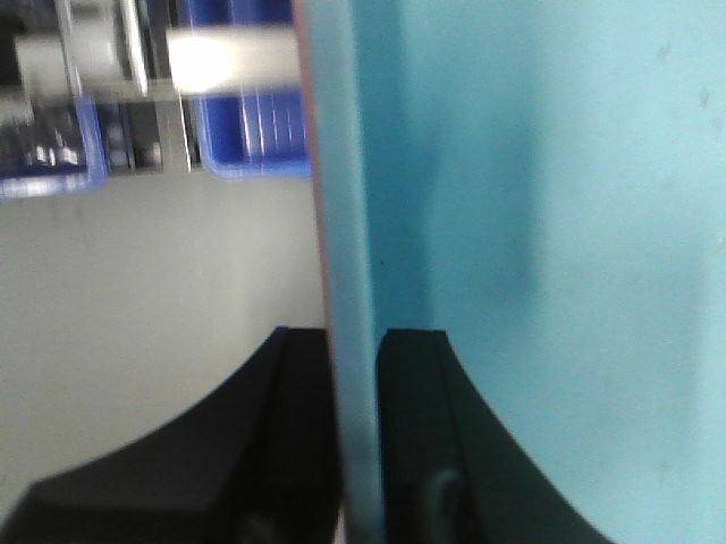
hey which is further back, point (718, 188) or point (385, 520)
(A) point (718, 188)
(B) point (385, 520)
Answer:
(A) point (718, 188)
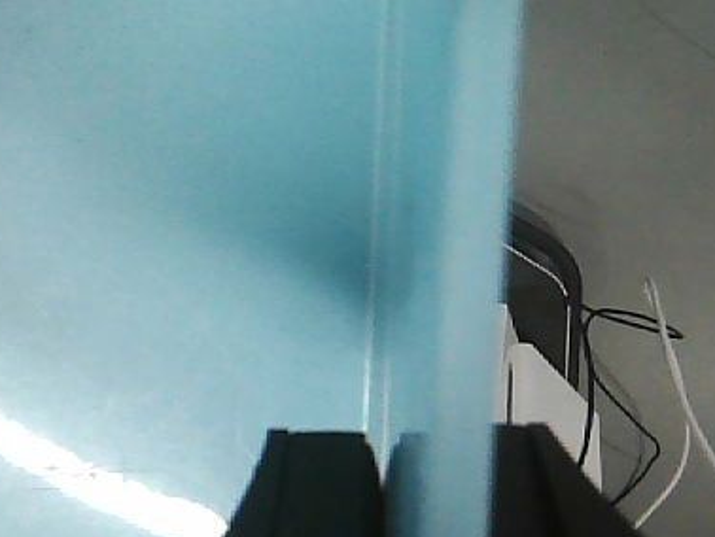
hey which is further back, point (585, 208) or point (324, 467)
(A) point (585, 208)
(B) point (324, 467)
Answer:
(A) point (585, 208)
